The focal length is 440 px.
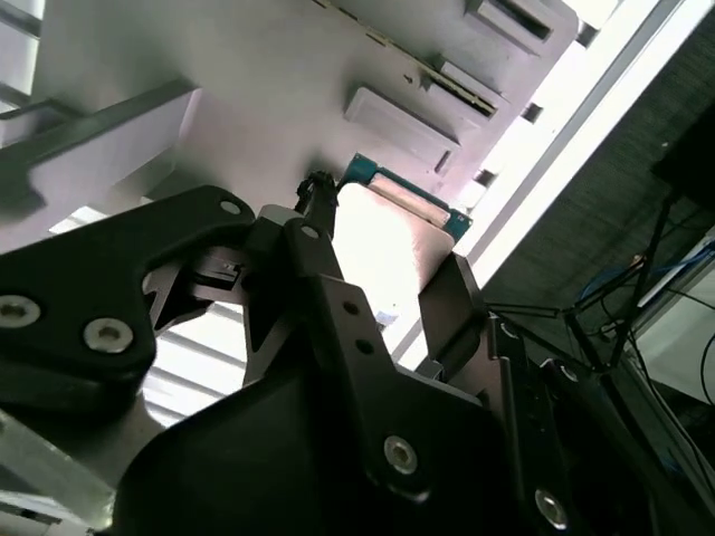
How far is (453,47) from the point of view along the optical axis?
20.3 centimetres

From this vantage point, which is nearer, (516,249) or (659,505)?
(659,505)

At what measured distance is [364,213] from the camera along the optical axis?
0.471 feet

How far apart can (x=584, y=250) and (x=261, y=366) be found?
127.1 cm

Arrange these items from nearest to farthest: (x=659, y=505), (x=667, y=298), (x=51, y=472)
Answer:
(x=51, y=472) → (x=659, y=505) → (x=667, y=298)

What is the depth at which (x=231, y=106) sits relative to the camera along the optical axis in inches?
8.73

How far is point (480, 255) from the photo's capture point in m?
0.267

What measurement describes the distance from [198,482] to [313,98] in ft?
0.642

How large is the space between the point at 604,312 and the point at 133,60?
1.300 m

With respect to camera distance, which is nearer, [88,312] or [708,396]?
[88,312]

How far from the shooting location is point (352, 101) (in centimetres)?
20.6

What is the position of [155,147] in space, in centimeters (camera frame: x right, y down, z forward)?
(-9.2, -5.4, 20.2)

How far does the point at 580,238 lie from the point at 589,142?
1059 millimetres

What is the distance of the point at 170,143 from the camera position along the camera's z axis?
22.1 centimetres

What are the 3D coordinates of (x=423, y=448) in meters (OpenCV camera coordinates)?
(0.011, 0.029, 0.069)

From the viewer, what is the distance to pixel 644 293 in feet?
3.305

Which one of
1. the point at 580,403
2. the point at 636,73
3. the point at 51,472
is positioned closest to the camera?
the point at 51,472

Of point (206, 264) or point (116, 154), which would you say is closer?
point (206, 264)

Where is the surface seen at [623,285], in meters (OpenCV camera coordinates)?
(0.709, 0.055, 1.162)

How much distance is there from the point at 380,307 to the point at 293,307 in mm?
72

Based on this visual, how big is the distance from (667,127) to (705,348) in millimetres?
618

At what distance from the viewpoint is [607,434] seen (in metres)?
0.096

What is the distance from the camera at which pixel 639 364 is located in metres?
1.036
